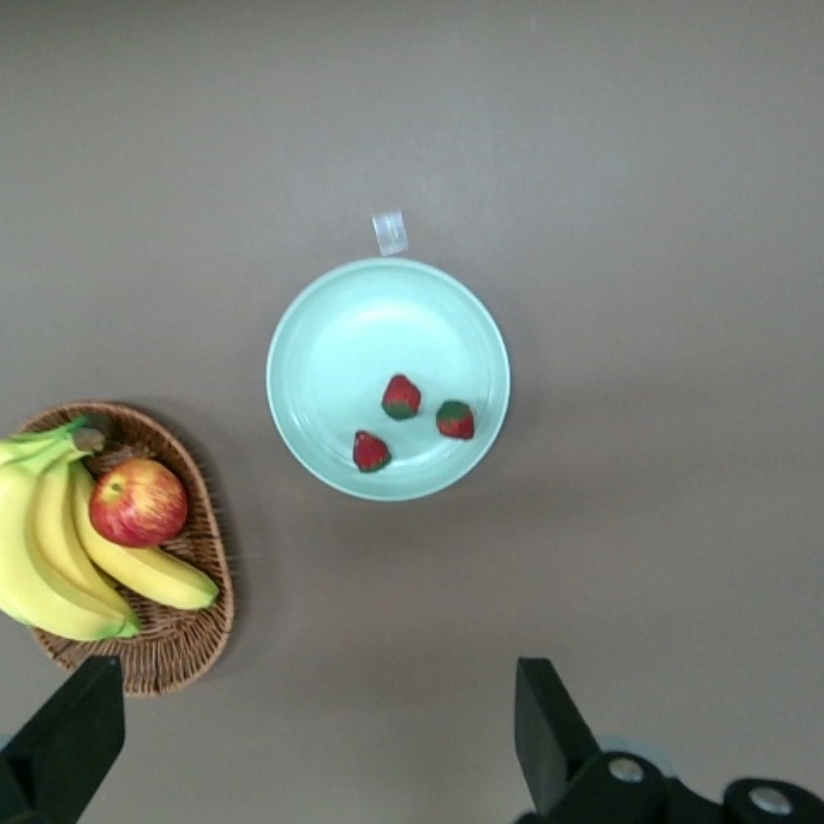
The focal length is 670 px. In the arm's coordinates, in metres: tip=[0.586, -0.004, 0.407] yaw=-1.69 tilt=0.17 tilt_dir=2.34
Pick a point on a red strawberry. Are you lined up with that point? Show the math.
Red strawberry: at (402, 395)
Where the gripper would land: (403, 390)
Error right in the picture ≈ -0.001 m
Error up in the picture ≈ -0.004 m
Picture right, in the arm's axes = (cos(yaw), sin(yaw)) = (cos(-1.69), sin(-1.69)) = (-0.119, -0.993)
Picture up, in the arm's axes = (-sin(yaw), cos(yaw)) = (0.993, -0.119)
Move = error right × picture right + error up × picture up = -0.001 × (-0.119, -0.993) + (-0.004) × (0.993, -0.119) = (-0.004, 0.001) m
Goal = tip + move = (0.586, -0.004) + (-0.004, 0.001) = (0.582, -0.003) m
Distance to move = √((-0.004)² + 0.001²) = 0.004 m
Lined up (within 0.02 m)? 0.004 < 0.02, so yes
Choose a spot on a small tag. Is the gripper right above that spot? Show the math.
Small tag: at (390, 232)
Where the gripper would land: (403, 390)
Error right in the picture ≈ -0.011 m
Error up in the picture ≈ 0.125 m
Picture right, in the arm's axes = (cos(yaw), sin(yaw)) = (cos(-1.69), sin(-1.69)) = (-0.119, -0.993)
Picture up, in the arm's axes = (-sin(yaw), cos(yaw)) = (0.993, -0.119)
Move = error right × picture right + error up × picture up = -0.011 × (-0.119, -0.993) + 0.125 × (0.993, -0.119) = (0.125, -0.004) m
Goal = tip + move = (0.586, -0.004) + (0.125, -0.004) = (0.711, -0.008) m
Distance to move = √(0.125² + (-0.004)²) = 0.125 m
Lined up (within 0.02 m)? 0.125 ≥ 0.02, so no
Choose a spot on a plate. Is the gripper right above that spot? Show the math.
Plate: at (376, 318)
Where the gripper would land: (403, 390)
Error right in the picture ≈ -0.022 m
Error up in the picture ≈ 0.057 m
Picture right, in the arm's axes = (cos(yaw), sin(yaw)) = (cos(-1.69), sin(-1.69)) = (-0.119, -0.993)
Picture up, in the arm's axes = (-sin(yaw), cos(yaw)) = (0.993, -0.119)
Move = error right × picture right + error up × picture up = -0.022 × (-0.119, -0.993) + 0.057 × (0.993, -0.119) = (0.059, 0.015) m
Goal = tip + move = (0.586, -0.004) + (0.059, 0.015) = (0.645, 0.011) m
Distance to move = √(0.059² + 0.015²) = 0.061 m
Lined up (within 0.02 m)? 0.061 ≥ 0.02, so no
